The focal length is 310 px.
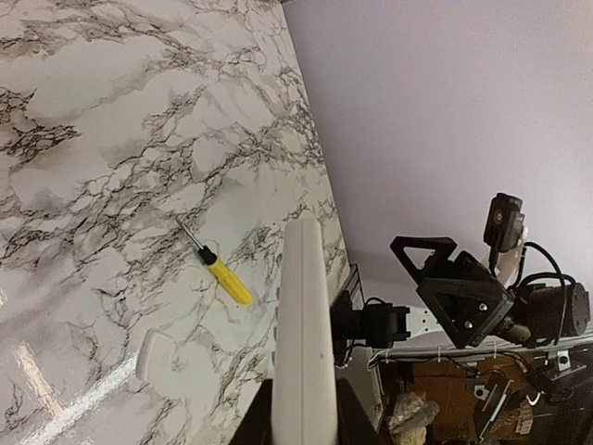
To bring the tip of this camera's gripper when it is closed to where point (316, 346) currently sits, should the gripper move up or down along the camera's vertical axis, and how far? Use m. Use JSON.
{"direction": "up", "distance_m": 0.020}

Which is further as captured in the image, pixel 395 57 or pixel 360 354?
pixel 360 354

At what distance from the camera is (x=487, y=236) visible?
0.906ft

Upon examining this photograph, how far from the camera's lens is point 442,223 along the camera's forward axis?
2.283ft

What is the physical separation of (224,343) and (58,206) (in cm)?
23.7

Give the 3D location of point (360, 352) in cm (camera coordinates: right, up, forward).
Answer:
(15.3, -32.2, 76.7)

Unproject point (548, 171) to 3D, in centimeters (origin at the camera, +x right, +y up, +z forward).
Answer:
(56.3, 13.0, 55.5)

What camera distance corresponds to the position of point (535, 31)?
1.528ft

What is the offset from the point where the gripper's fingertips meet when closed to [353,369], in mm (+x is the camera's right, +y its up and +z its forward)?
(124, -290, 616)

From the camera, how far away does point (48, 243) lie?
18.4 cm

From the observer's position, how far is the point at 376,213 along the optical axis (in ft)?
2.472

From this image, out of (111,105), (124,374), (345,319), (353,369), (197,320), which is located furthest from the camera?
(353,369)

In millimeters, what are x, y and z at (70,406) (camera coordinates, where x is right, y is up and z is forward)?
(-181, -138, 171)

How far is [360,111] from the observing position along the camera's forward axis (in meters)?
0.690

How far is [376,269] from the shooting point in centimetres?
80.1

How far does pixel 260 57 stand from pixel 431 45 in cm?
38.2

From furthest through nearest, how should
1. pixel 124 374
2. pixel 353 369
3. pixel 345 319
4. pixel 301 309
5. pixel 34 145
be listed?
pixel 353 369 > pixel 345 319 > pixel 124 374 > pixel 34 145 > pixel 301 309

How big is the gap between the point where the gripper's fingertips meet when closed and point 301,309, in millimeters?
28

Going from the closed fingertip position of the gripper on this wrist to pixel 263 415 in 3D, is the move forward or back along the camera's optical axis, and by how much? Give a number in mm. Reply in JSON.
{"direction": "back", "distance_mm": 23}

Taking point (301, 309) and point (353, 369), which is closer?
point (301, 309)

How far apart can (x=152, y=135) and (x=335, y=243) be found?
0.498 metres

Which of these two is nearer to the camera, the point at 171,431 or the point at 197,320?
the point at 171,431

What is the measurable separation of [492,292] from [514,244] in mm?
62

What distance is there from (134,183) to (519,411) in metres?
3.301

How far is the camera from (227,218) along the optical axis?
0.386 meters

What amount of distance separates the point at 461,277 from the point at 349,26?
631 millimetres

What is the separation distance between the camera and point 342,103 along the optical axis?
70.0 centimetres
